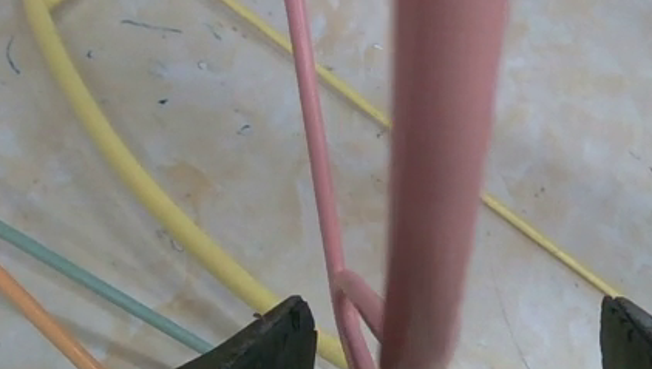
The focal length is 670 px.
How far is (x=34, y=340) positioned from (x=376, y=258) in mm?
128

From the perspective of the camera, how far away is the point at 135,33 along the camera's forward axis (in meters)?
0.314

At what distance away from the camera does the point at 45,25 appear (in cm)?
29.1

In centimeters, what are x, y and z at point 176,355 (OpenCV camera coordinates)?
(-5.3, 6.3, 25.3)

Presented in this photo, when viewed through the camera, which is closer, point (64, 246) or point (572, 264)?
point (64, 246)

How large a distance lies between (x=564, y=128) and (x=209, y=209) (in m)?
0.186

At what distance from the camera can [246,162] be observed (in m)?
0.295

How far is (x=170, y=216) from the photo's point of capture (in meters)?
0.271

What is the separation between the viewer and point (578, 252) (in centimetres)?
30.7

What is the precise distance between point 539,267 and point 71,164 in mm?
201

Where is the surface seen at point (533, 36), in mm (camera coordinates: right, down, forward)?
(117, -84, 368)

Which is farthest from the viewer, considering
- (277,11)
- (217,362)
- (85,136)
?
(277,11)

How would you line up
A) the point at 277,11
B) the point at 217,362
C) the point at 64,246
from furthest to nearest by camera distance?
1. the point at 277,11
2. the point at 64,246
3. the point at 217,362

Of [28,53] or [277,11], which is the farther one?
[277,11]

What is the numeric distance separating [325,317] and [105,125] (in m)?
0.115

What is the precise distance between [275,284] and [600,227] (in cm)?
16.3

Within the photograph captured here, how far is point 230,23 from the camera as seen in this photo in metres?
0.327

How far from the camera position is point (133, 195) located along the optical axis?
0.279m

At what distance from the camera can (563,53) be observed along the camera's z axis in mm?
367

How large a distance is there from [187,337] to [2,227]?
76 millimetres

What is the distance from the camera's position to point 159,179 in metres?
0.284

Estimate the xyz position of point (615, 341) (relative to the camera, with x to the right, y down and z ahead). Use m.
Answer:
(0.058, 0.031, 0.124)
